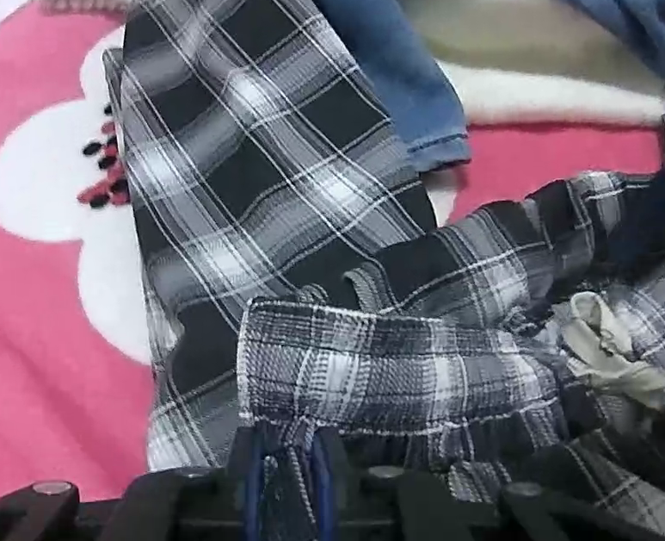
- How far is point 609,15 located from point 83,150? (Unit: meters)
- 0.27 metres
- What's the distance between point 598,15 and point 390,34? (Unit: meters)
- 0.11 metres
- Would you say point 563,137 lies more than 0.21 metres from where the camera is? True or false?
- true
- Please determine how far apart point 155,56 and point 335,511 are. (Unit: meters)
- 0.27 metres
